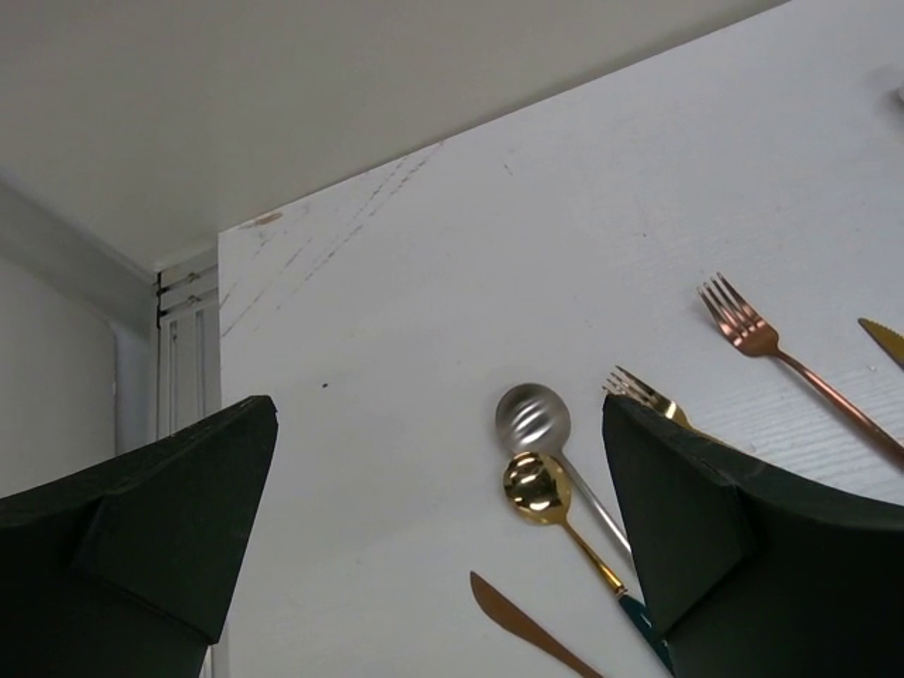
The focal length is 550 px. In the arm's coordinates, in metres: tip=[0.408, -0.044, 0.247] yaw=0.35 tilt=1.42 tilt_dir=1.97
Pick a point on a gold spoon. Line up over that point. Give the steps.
Gold spoon: at (537, 485)
Where the gripper would land: (549, 550)
Gap right in the image: about -0.001 m
Gap up in the image: about 0.035 m
Image right, in the arm's axes = (cos(yaw), sin(yaw)) = (cos(0.35), sin(0.35)) = (0.939, 0.343)
Image up, in the arm's axes = (-sin(yaw), cos(yaw)) = (-0.343, 0.939)
Move = gap right * image right + gap up * image up = -0.001 * (0.939, 0.343) + 0.035 * (-0.343, 0.939) = (-0.013, 0.033) m
New position = tip + move = (0.408, -0.044) + (-0.013, 0.033) = (0.395, -0.011) m
Length of the move = sqrt((-0.013)^2 + 0.033^2) = 0.035 m
Already lined up (within 0.02 m)? 0.035 >= 0.02, so no
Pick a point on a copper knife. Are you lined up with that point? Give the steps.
Copper knife: at (516, 622)
Where the gripper would land: (549, 550)
Gap right in the image: about -0.024 m
Gap up in the image: about -0.039 m
Image right, in the arm's axes = (cos(yaw), sin(yaw)) = (cos(0.35), sin(0.35)) = (0.939, 0.343)
Image up, in the arm's axes = (-sin(yaw), cos(yaw)) = (-0.343, 0.939)
Move = gap right * image right + gap up * image up = -0.024 * (0.939, 0.343) + (-0.039) * (-0.343, 0.939) = (-0.009, -0.045) m
New position = tip + move = (0.408, -0.044) + (-0.009, -0.045) = (0.399, -0.089) m
Length of the move = sqrt((-0.009)^2 + (-0.045)^2) = 0.046 m
Lined up (within 0.02 m)? 0.046 >= 0.02, so no
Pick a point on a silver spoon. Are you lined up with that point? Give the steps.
Silver spoon: at (533, 417)
Where the gripper would land: (549, 550)
Gap right in the image: about -0.001 m
Gap up in the image: about 0.079 m
Image right, in the arm's axes = (cos(yaw), sin(yaw)) = (cos(0.35), sin(0.35)) = (0.939, 0.343)
Image up, in the arm's axes = (-sin(yaw), cos(yaw)) = (-0.343, 0.939)
Move = gap right * image right + gap up * image up = -0.001 * (0.939, 0.343) + 0.079 * (-0.343, 0.939) = (-0.028, 0.074) m
New position = tip + move = (0.408, -0.044) + (-0.028, 0.074) = (0.380, 0.030) m
Length of the move = sqrt((-0.028)^2 + 0.074^2) = 0.079 m
Lined up (within 0.02 m)? 0.079 >= 0.02, so no
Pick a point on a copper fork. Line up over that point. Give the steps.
Copper fork: at (742, 325)
Where the gripper would land: (549, 550)
Gap right in the image: about 0.141 m
Gap up in the image: about 0.134 m
Image right, in the arm's axes = (cos(yaw), sin(yaw)) = (cos(0.35), sin(0.35)) = (0.939, 0.343)
Image up, in the arm's axes = (-sin(yaw), cos(yaw)) = (-0.343, 0.939)
Move = gap right * image right + gap up * image up = 0.141 * (0.939, 0.343) + 0.134 * (-0.343, 0.939) = (0.086, 0.174) m
New position = tip + move = (0.408, -0.044) + (0.086, 0.174) = (0.494, 0.130) m
Length of the move = sqrt(0.086^2 + 0.174^2) = 0.194 m
Already lined up (within 0.02 m)? 0.194 >= 0.02, so no
